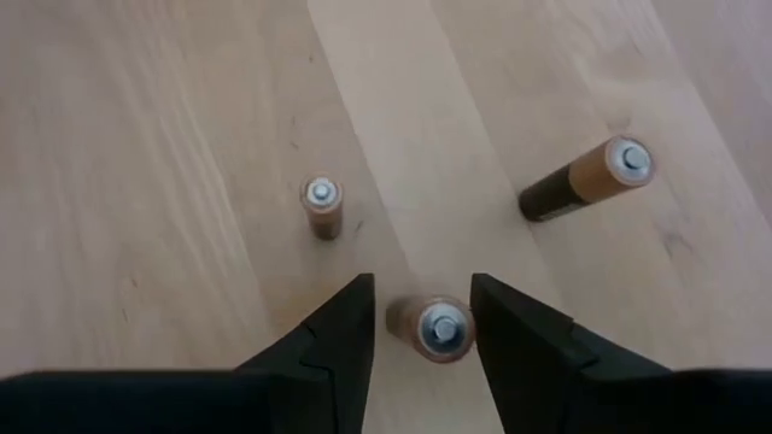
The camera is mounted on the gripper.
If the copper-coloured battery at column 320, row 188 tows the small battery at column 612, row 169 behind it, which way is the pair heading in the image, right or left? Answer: Left.
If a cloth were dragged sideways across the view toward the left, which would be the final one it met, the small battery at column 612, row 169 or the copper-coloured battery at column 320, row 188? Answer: The copper-coloured battery.
